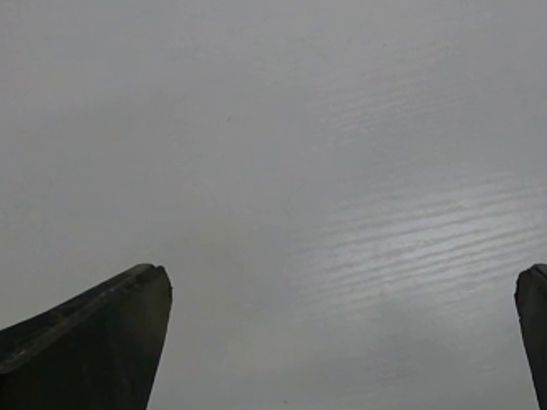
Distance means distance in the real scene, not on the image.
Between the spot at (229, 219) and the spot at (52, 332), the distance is 18.5 cm.
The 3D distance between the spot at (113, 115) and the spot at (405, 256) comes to 15.6 cm.
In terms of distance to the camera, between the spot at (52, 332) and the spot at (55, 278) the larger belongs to the spot at (55, 278).
